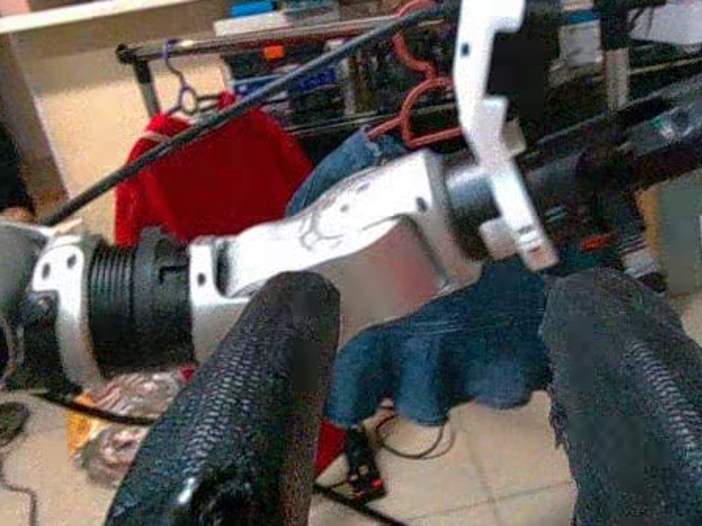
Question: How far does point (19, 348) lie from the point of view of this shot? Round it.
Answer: Approx. 26 centimetres.

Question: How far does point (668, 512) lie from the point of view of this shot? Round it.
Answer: Approx. 6 centimetres.

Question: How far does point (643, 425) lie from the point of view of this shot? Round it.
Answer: Approx. 7 centimetres.

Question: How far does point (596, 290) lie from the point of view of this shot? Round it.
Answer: Approx. 9 centimetres.

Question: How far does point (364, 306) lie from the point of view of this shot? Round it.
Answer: Approx. 28 centimetres.

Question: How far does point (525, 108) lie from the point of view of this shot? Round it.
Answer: Approx. 23 centimetres.

